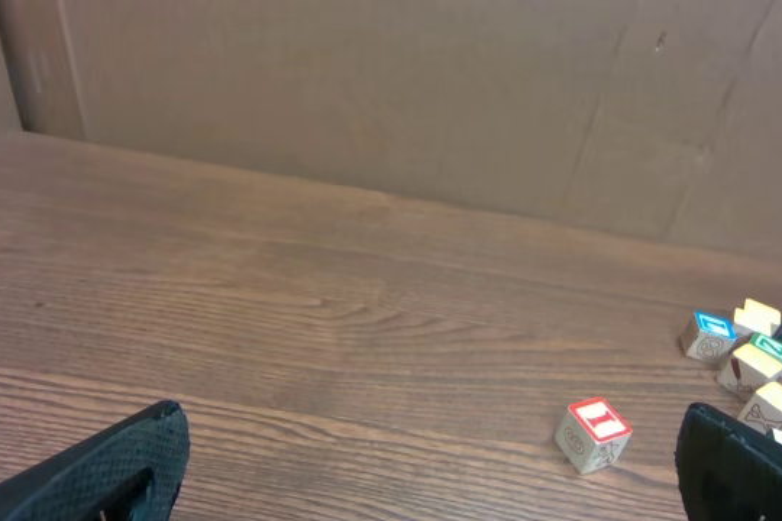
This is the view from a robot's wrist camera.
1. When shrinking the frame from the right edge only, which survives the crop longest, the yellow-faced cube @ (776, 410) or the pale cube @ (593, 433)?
the pale cube
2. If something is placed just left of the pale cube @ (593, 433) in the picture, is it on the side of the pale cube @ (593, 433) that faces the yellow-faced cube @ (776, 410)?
no
